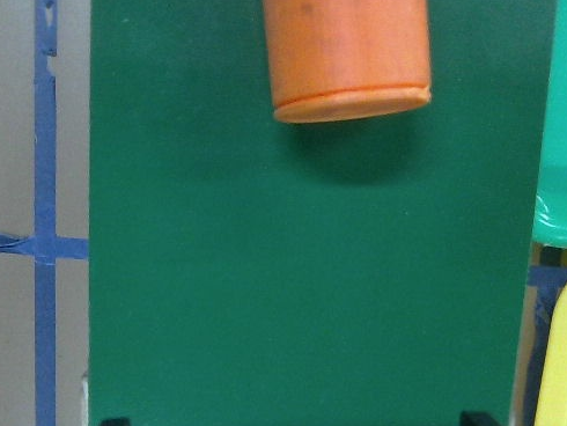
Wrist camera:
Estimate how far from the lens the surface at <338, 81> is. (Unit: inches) 5.6 in
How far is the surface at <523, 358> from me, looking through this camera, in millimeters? 261 mm
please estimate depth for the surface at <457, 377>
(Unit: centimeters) 18.8 cm
